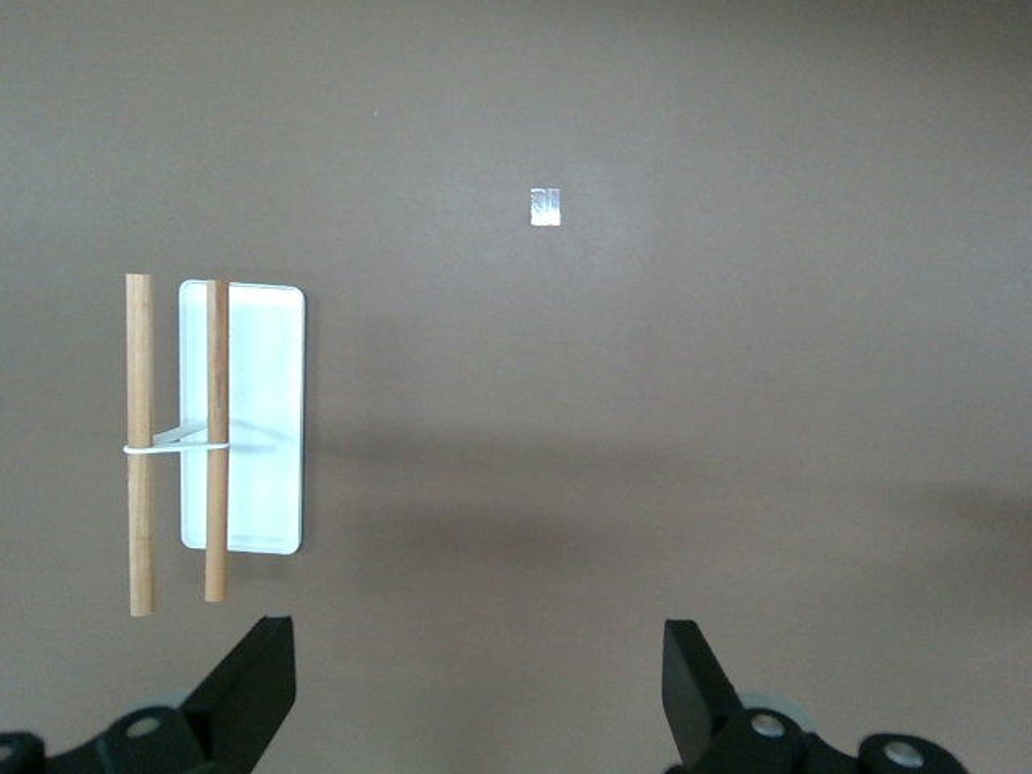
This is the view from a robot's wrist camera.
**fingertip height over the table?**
~39.9 centimeters.

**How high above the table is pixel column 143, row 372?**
~14.1 centimeters.

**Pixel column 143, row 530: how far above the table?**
~13.8 centimeters.

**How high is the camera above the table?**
~55.3 centimeters.

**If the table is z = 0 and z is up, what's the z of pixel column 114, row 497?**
~0.0 centimeters.

